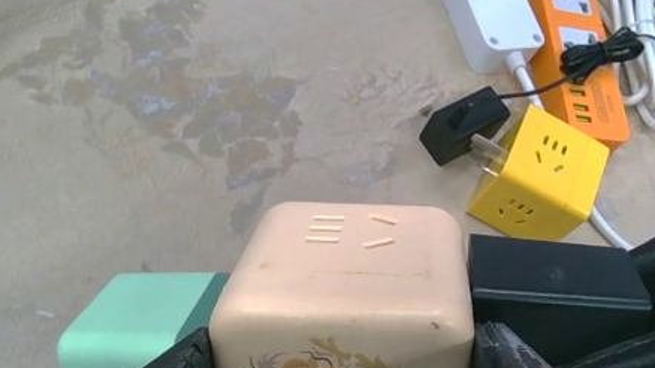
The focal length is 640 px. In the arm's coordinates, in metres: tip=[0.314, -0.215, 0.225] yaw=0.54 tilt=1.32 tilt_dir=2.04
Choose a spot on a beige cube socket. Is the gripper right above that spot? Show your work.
Beige cube socket: at (341, 316)
Going straight down, the gripper lands at: (355, 333)
Offset right in the image ~ -0.007 m
Offset up in the image ~ -0.002 m
Image right, in the arm's axes = (cos(yaw), sin(yaw)) = (cos(0.54), sin(0.54)) = (0.858, 0.514)
Image up, in the arm's axes = (-sin(yaw), cos(yaw)) = (-0.514, 0.858)
Move = offset right * image right + offset up * image up = -0.007 * (0.858, 0.514) + (-0.002) * (-0.514, 0.858) = (-0.005, -0.005) m
New position = tip + move = (0.314, -0.215) + (-0.005, -0.005) = (0.309, -0.220) m
Distance to move = sqrt((-0.005)**2 + (-0.005)**2) = 0.007 m
Lined up (within 0.02 m)? 0.007 < 0.02, so yes
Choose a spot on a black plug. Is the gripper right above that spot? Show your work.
Black plug: at (474, 117)
Going straight down, the gripper lands at: (355, 333)
Offset right in the image ~ 0.109 m
Offset up in the image ~ 0.203 m
Image right, in the arm's axes = (cos(yaw), sin(yaw)) = (cos(0.54), sin(0.54)) = (0.858, 0.514)
Image up, in the arm's axes = (-sin(yaw), cos(yaw)) = (-0.514, 0.858)
Move = offset right * image right + offset up * image up = 0.109 * (0.858, 0.514) + 0.203 * (-0.514, 0.858) = (-0.011, 0.230) m
New position = tip + move = (0.314, -0.215) + (-0.011, 0.230) = (0.303, 0.015) m
Distance to move = sqrt((-0.011)**2 + 0.230**2) = 0.230 m
Lined up (within 0.02 m)? 0.230 >= 0.02, so no
